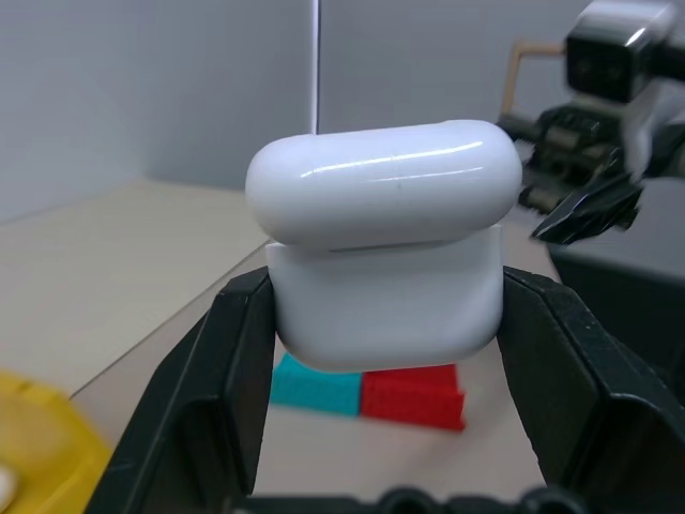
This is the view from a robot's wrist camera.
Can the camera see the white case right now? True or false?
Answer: True
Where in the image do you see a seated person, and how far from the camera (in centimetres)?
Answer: I'd need a view that shows the seated person, and this one doesn't.
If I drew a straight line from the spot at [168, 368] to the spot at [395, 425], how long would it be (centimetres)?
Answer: 25.2 cm
